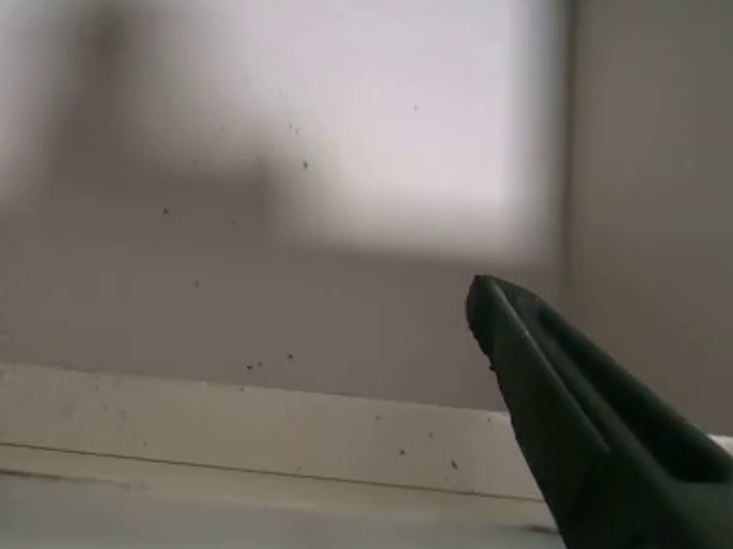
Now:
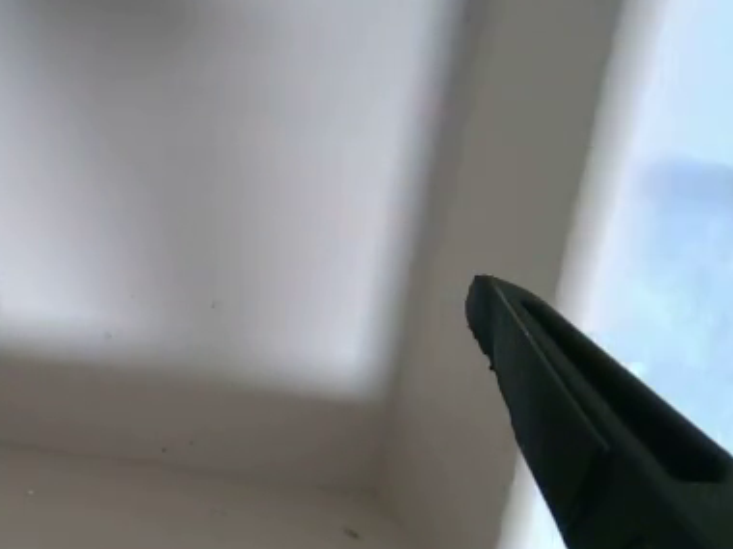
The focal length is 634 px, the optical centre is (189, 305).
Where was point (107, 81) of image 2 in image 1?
[96, 310]
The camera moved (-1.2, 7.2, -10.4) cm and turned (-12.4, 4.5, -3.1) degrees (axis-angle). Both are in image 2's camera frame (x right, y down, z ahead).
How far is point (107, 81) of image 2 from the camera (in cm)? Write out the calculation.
Match in image 1: (96, 310)
Lens distortion: small
Without the rotation = (96, 310) rotated by (12.4, -4.5, 3.1) degrees = (45, 163)
Disparity in y = 163 - 81 = 82 px
Pixels from centre = 163 - 305 = -142 px
Depth = (focal length * move down - pixels from centre * move ahead) / disparity = (634 * 7.2 - (-142) * (-10.4)) / 82 = (4564.8 - 1476.8) / 82 = 3088 / 82 = 37.7 cm
